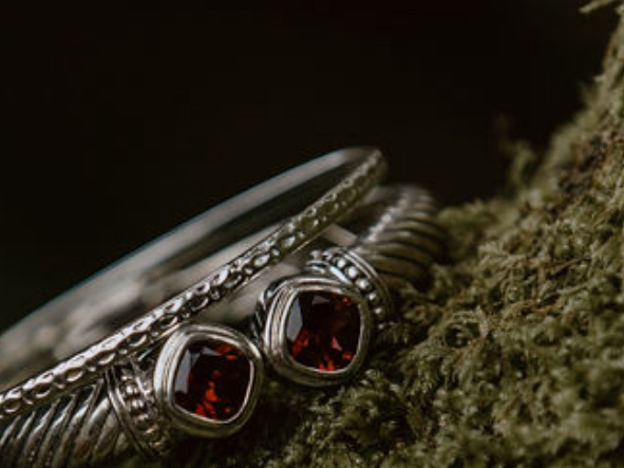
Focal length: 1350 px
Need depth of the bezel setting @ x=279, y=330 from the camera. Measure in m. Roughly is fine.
It's roughly 0.14 metres from the lens.
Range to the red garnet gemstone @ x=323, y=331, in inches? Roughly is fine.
5 inches from the camera.
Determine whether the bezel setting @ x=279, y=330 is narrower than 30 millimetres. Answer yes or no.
Yes.
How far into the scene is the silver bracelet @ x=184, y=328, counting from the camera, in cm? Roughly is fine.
Roughly 14 centimetres.
